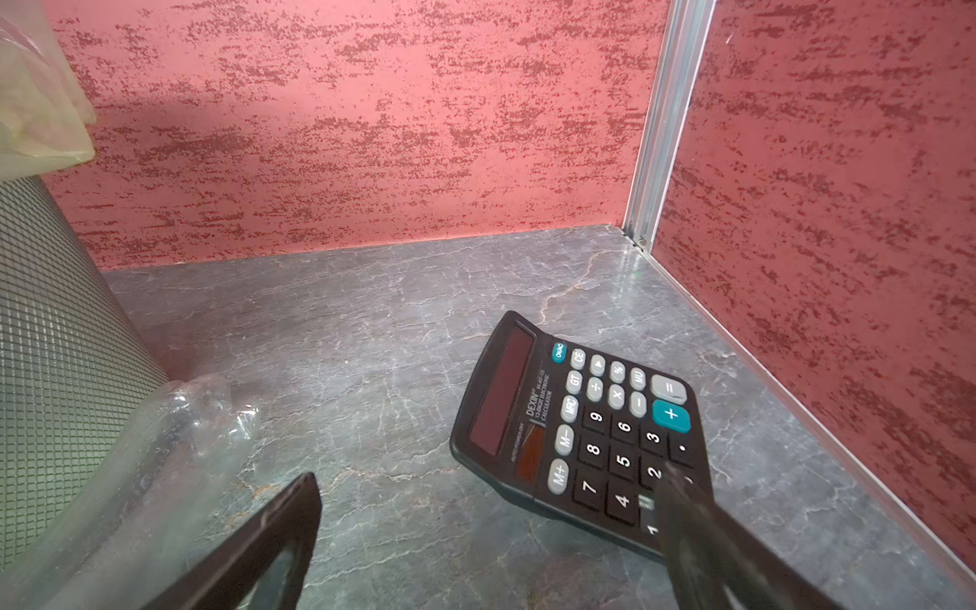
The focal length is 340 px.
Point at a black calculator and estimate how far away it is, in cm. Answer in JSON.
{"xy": [574, 422], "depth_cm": 21.1}
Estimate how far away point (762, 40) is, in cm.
30.6
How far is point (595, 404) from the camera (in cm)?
22.3
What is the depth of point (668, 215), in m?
0.458
